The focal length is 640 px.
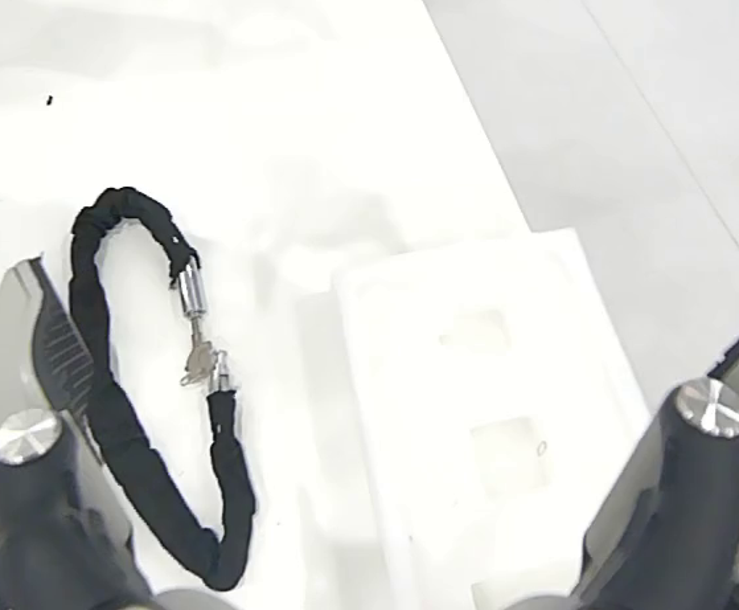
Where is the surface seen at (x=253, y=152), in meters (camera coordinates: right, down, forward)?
(-0.109, -0.139, 0.573)

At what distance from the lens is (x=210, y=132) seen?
1.906 ft

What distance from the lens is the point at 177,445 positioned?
480 millimetres

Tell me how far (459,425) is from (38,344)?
1.255 feet

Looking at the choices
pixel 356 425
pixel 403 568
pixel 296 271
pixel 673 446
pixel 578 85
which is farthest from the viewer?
pixel 578 85

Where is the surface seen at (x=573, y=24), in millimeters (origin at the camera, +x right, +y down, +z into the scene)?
(506, -698, 1486)

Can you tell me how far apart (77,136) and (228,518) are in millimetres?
367

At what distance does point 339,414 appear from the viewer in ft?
1.61

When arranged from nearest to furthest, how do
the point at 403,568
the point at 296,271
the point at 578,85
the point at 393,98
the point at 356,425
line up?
the point at 403,568
the point at 356,425
the point at 296,271
the point at 393,98
the point at 578,85

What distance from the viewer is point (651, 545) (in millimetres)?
72

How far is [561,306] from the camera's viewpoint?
1.601 ft

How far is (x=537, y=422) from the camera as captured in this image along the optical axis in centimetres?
46.2

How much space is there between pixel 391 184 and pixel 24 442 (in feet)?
1.64

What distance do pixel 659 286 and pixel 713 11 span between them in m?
0.86

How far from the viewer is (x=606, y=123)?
1.37 meters

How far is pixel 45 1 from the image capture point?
2.092 ft

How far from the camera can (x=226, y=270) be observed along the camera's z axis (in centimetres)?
53.1

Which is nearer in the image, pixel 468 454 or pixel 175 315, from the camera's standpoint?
pixel 468 454

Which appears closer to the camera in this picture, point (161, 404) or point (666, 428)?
point (666, 428)

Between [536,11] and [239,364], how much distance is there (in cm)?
137.0

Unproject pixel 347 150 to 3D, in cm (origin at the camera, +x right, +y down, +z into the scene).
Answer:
(-2.3, -14.2, 57.6)

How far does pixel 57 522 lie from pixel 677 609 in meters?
0.07

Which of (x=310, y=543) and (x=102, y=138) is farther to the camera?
(x=102, y=138)
